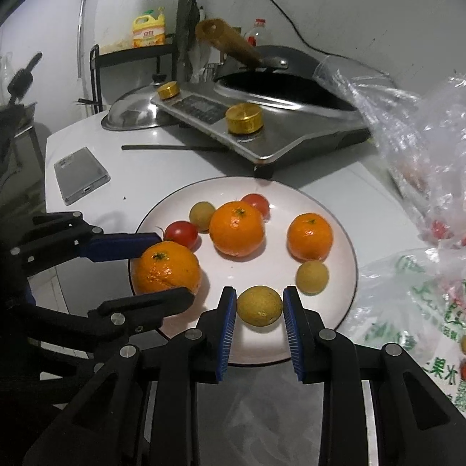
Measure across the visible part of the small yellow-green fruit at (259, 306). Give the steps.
Physical size ~ 2.5 cm
Edges: (259, 285), (259, 327)
Size in the image = 327 - 285 = 42 px
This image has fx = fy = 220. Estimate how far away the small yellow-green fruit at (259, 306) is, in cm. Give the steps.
Distance from the camera = focal length * physical size / size in the image = 220 * 2.5 / 42 = 13.1 cm
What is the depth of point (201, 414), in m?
0.102
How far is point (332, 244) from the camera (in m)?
0.184
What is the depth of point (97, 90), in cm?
52.7
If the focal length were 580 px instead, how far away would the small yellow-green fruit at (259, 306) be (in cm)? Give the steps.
Distance from the camera = focal length * physical size / size in the image = 580 * 2.5 / 42 = 34.5 cm
